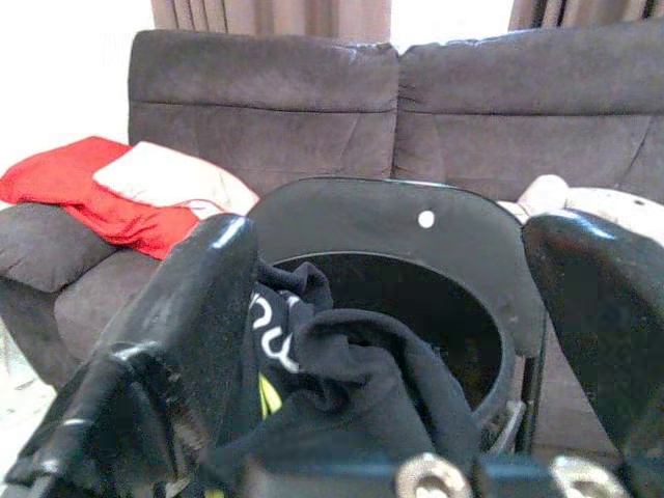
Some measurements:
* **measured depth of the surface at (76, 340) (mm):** 978
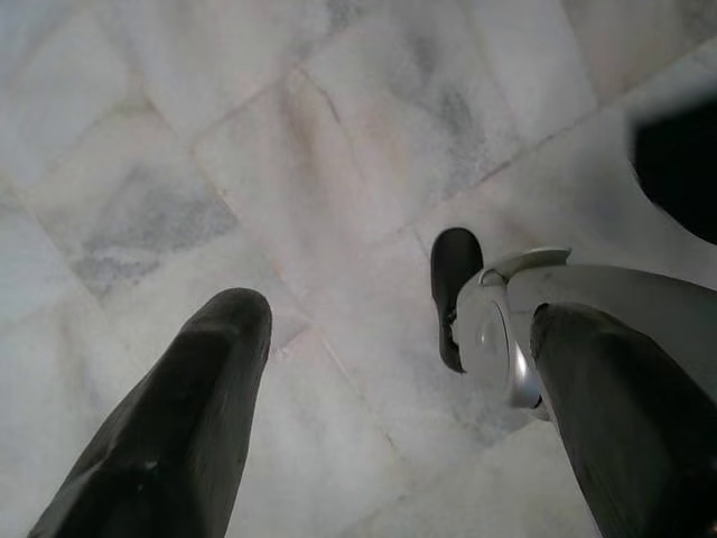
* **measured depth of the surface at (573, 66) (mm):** 611
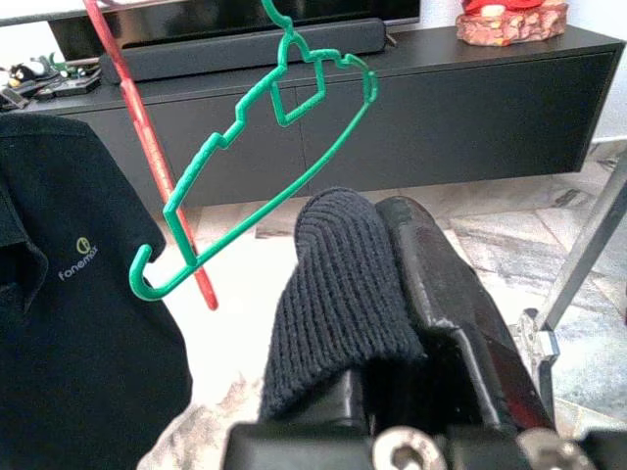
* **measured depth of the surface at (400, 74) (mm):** 876
